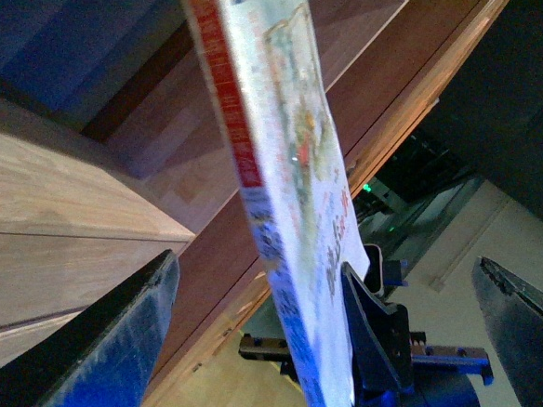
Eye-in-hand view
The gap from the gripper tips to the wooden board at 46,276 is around 43.9 centimetres.
